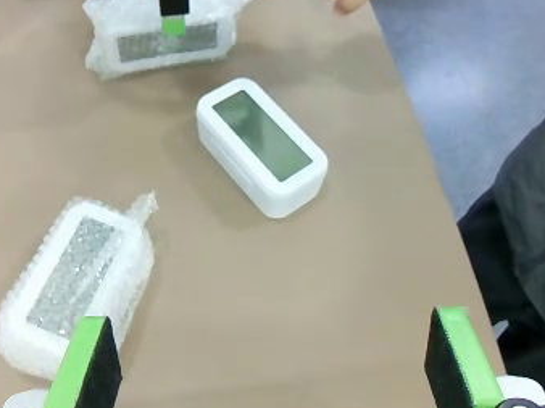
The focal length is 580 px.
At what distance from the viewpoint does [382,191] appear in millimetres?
585

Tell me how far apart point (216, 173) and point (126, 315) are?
0.177m

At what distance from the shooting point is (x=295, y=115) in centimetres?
62.3

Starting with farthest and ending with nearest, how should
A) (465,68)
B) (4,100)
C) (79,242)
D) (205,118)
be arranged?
(465,68)
(4,100)
(205,118)
(79,242)

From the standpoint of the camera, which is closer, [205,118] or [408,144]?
[205,118]

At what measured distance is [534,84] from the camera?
194.2 centimetres

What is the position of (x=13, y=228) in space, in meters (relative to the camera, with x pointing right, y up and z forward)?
(-0.250, -0.026, 0.533)

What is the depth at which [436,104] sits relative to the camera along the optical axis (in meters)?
1.854

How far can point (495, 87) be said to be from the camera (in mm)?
1914

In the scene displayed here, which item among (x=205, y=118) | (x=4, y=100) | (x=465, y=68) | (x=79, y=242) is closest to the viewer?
(x=79, y=242)

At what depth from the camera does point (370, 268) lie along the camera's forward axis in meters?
0.541

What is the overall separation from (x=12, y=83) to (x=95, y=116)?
0.119 meters

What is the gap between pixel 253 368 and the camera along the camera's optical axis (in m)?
0.488

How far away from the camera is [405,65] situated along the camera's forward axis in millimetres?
1920

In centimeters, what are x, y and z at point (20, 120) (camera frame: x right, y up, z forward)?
(-27.3, 8.8, 59.4)

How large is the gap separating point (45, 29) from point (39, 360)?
428 mm

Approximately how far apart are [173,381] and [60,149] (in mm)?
267

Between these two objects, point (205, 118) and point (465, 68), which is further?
point (465, 68)

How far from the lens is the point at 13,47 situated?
25.44 inches

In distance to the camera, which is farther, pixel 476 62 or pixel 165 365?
pixel 476 62

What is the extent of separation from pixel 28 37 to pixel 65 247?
0.330 m

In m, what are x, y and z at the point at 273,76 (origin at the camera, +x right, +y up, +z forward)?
(0.001, 0.142, 0.649)

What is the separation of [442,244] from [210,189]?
23.3 centimetres
